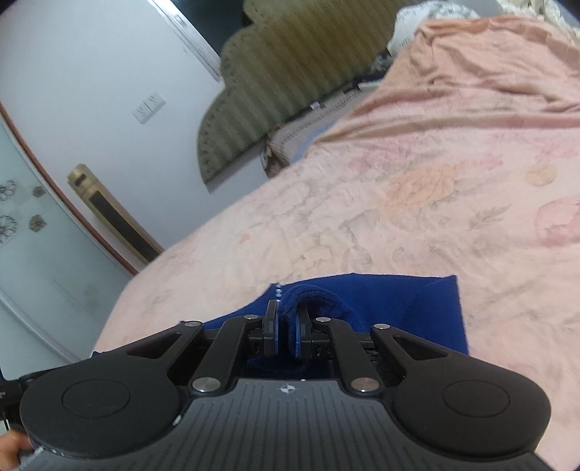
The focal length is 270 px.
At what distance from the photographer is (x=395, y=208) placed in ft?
0.930

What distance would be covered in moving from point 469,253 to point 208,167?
4.362 feet

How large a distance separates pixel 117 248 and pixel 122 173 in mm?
475

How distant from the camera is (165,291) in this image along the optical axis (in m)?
0.526

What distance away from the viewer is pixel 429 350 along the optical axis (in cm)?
6.9

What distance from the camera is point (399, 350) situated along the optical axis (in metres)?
0.071

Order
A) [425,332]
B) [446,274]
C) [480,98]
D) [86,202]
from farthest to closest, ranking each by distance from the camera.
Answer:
[86,202], [480,98], [446,274], [425,332]

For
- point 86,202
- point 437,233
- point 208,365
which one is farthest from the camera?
point 86,202

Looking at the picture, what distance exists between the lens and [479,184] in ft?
0.719

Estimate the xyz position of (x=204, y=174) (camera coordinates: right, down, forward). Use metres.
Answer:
(-0.426, -0.353, 1.339)

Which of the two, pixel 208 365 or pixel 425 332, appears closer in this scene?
pixel 208 365

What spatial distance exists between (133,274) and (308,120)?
1.349 metres

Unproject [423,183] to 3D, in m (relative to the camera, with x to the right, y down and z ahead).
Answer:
(0.160, -0.068, 0.279)

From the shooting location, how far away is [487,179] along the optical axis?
215 mm

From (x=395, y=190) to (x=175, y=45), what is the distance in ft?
4.598

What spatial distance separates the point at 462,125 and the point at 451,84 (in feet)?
0.491

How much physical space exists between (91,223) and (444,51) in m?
1.800

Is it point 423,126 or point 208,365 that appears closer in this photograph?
point 208,365

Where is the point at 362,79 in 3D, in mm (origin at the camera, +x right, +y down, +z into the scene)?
(316, -665, 930)

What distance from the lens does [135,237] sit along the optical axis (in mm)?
1188

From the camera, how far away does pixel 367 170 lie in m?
0.381

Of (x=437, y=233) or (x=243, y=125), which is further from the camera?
(x=243, y=125)

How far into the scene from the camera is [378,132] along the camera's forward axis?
42.7cm
